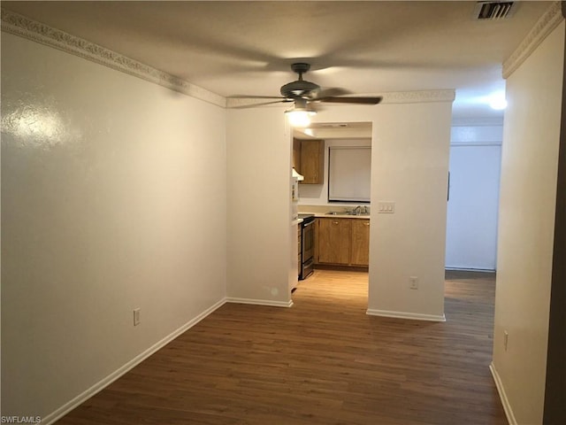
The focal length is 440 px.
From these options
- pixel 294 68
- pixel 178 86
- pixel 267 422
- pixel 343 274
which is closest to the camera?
pixel 267 422

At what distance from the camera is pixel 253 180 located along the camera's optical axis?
16.5 feet

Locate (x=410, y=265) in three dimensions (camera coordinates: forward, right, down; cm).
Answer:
(466, 134, 55)

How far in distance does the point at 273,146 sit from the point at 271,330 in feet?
6.50

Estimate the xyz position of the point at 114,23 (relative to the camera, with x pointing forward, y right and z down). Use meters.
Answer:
(2.55, -0.97, -1.09)

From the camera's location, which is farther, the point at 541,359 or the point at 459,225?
the point at 459,225

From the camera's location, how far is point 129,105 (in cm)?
334

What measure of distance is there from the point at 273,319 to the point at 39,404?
2447 mm

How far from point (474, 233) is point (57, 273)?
20.3 feet

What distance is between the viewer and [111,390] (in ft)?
10.1

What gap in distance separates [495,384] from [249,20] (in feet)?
9.72

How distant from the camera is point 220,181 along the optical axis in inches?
196

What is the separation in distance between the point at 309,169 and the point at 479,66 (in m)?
4.10

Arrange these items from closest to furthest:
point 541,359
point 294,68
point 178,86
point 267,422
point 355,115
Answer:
point 541,359 → point 267,422 → point 294,68 → point 178,86 → point 355,115

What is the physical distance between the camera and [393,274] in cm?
473

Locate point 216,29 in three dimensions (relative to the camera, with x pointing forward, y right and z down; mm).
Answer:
(2615, -394, -1077)

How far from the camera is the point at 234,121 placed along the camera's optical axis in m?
5.03

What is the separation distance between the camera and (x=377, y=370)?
342 cm

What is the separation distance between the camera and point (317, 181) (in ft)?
24.1

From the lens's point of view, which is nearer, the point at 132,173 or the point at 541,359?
the point at 541,359

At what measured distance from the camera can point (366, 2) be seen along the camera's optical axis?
2.18m

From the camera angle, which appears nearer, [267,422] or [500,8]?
[500,8]

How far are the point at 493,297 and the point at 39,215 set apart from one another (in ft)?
16.7
